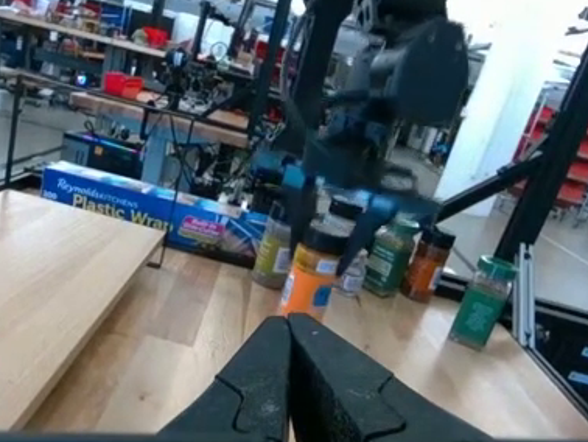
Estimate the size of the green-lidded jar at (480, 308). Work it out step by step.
Actual span ≈ 10.4 cm
Edges: (466, 344), (500, 260)
Span in the image = √((500 - 466)² + (344 - 260)²) = 91 px
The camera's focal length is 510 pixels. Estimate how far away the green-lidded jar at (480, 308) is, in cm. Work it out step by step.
Distance = focal length × actual span / span in the image = 510 × 10.4 / 91 = 58.3 cm
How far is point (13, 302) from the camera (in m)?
0.358
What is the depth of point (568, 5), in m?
2.939
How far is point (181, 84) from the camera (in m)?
2.064
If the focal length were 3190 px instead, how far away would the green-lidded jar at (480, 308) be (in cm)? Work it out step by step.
Distance = focal length × actual span / span in the image = 3190 × 10.4 / 91 = 364.6 cm
